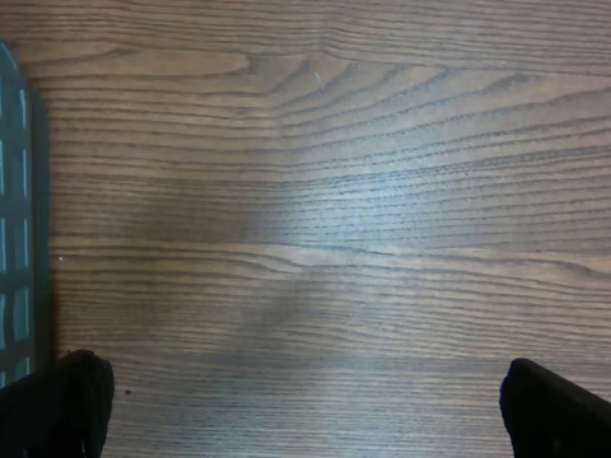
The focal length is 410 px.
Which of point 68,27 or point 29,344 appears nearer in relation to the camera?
point 29,344

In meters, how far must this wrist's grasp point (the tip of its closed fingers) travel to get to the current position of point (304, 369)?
0.182

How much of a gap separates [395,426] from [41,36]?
13.38 inches

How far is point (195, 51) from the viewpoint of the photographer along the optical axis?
265 mm

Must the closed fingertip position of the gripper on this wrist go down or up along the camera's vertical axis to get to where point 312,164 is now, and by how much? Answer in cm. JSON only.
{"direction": "up", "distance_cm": 7.6}

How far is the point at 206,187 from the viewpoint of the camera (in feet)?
0.868

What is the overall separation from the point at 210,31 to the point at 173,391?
233 mm

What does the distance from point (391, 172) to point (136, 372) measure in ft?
0.684

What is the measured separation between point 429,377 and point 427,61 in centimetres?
20.8

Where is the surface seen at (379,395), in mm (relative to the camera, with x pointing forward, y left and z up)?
(270, -49, -109)

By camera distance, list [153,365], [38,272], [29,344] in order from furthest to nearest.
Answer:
[153,365] > [38,272] > [29,344]

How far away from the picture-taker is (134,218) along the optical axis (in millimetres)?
262

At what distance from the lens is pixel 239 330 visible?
266 mm

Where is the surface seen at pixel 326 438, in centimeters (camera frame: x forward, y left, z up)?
(26.8, -1.4, -13.7)

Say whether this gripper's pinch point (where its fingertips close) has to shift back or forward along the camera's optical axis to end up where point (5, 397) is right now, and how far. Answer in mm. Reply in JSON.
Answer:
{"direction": "back", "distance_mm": 27}

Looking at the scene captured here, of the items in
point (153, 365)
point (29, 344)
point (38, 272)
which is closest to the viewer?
point (29, 344)

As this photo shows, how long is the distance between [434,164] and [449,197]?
2.4cm

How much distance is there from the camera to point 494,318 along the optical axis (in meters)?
0.274

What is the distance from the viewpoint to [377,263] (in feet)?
0.887

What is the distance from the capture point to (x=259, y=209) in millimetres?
266

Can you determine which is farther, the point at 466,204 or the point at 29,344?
the point at 466,204

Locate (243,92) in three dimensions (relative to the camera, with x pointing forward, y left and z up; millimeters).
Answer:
(266, 40, 88)

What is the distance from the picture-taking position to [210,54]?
26.5 centimetres

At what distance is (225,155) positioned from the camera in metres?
0.265

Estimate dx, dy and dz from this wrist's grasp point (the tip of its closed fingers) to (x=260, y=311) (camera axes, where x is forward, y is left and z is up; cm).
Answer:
(17.1, 2.8, -1.9)

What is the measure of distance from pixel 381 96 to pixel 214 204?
5.09 inches
